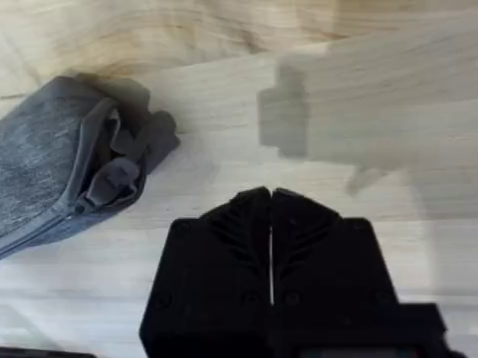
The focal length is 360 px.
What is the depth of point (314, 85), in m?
0.21
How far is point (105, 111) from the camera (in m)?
0.21
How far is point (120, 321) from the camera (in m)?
0.44
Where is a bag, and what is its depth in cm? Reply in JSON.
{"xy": [50, 172], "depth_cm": 19.9}
